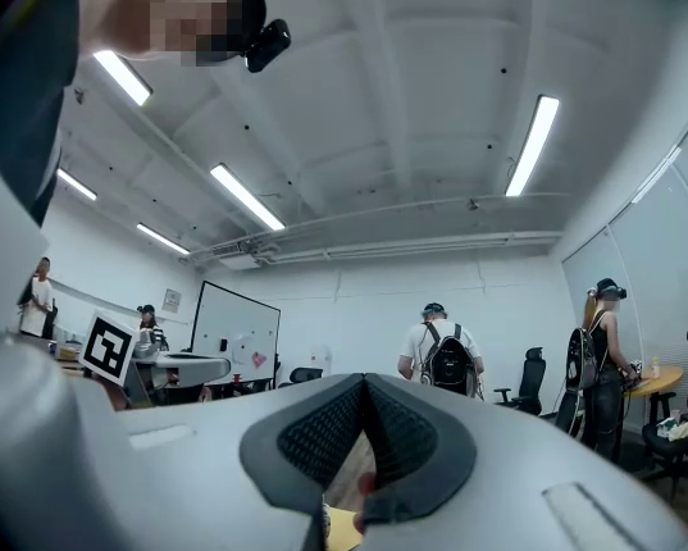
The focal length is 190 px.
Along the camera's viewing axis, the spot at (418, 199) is 296.7 centimeters out.
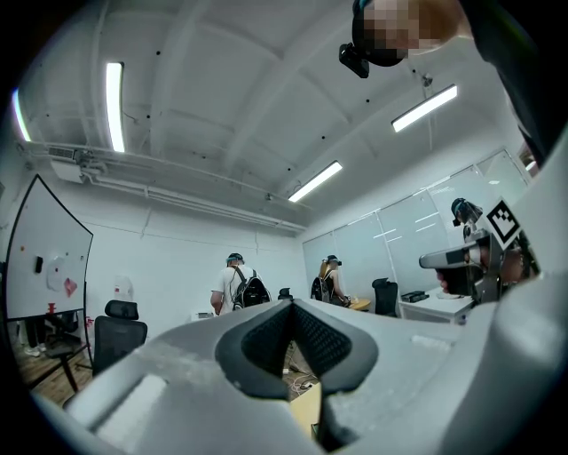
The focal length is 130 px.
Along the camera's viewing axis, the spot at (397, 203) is 204.4 centimeters out.
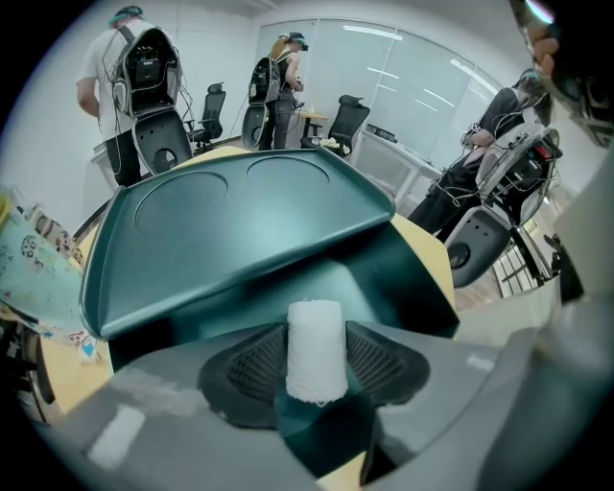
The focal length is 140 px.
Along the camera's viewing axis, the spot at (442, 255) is 20.8 centimeters out.
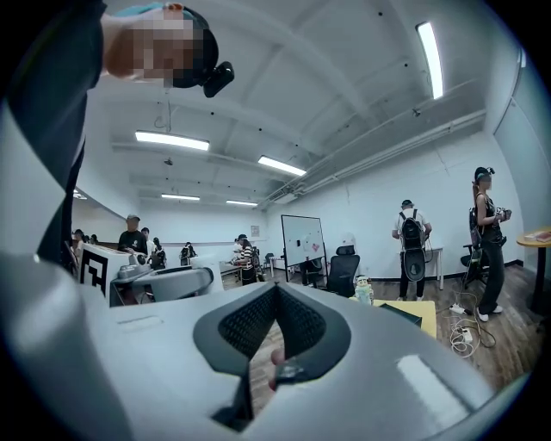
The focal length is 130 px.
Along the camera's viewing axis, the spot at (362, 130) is 253.7 centimeters out.
